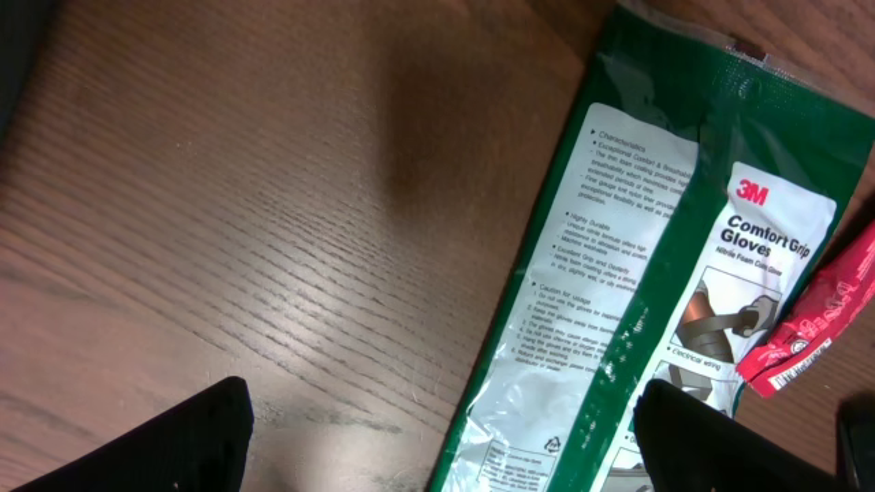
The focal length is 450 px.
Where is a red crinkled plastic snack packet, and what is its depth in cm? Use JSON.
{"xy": [837, 295], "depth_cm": 20.1}
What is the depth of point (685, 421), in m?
0.07
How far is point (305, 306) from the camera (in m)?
0.20
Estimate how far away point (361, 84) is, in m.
0.18
